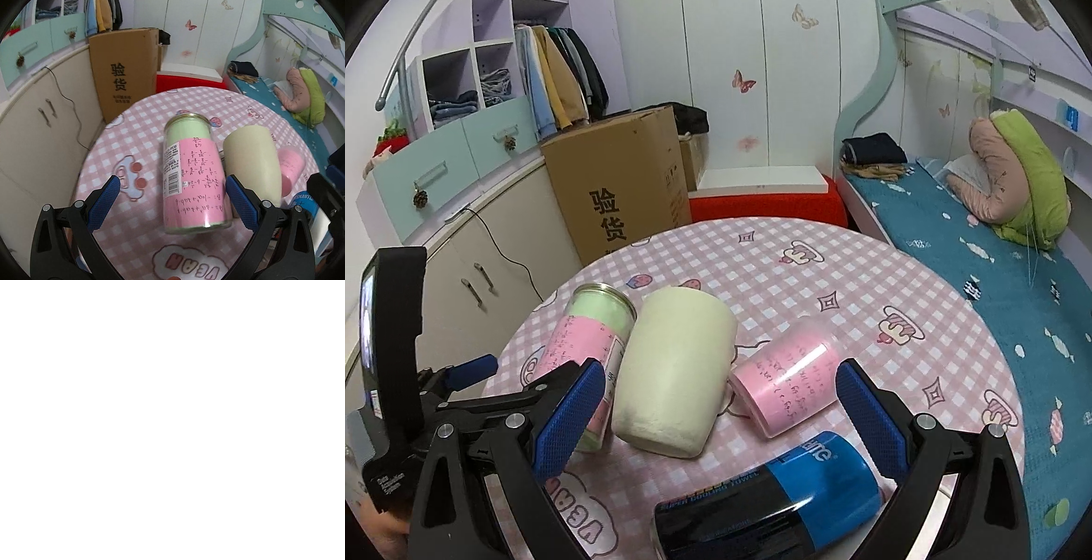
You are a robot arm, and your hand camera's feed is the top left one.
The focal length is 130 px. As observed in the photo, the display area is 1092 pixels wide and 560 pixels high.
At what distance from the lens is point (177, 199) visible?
0.100 metres

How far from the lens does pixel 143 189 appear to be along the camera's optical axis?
15.9cm

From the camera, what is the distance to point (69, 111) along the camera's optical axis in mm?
606

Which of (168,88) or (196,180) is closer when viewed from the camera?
(196,180)

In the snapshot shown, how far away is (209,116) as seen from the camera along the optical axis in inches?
10.56

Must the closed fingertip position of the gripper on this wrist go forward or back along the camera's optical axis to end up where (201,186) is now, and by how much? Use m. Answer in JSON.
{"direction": "back", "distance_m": 0.028}

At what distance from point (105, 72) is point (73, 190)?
85.0 centimetres

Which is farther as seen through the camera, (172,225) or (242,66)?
(242,66)

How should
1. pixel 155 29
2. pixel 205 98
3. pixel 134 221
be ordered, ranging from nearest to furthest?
pixel 134 221 → pixel 205 98 → pixel 155 29

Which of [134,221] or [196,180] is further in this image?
[134,221]

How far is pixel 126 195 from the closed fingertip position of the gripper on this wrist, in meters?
0.072

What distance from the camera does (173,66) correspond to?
4.086ft

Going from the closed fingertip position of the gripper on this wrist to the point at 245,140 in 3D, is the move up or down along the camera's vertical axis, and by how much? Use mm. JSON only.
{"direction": "up", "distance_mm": 32}

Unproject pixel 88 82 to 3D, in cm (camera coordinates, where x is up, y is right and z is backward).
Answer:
(40.4, -60.6, -74.2)

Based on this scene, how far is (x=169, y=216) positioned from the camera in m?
0.097

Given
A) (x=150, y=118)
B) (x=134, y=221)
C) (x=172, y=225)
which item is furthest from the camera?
(x=150, y=118)

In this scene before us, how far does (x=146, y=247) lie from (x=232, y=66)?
5.078ft

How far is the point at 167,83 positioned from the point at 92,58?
715 mm

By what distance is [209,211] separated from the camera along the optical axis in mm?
89

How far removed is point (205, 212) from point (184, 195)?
2.2 cm

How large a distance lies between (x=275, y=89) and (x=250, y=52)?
534 millimetres

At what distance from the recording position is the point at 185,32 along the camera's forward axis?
1.071 metres

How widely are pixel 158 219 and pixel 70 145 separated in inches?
32.11

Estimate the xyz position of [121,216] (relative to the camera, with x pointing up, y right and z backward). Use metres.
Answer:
(-0.094, -0.062, -0.131)

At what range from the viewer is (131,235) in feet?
0.386

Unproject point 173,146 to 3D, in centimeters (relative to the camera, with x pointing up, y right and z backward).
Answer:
(-0.8, 0.0, -13.7)

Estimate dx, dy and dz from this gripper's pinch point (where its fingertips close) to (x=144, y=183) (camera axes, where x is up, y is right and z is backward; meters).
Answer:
(-0.024, -0.038, -0.034)
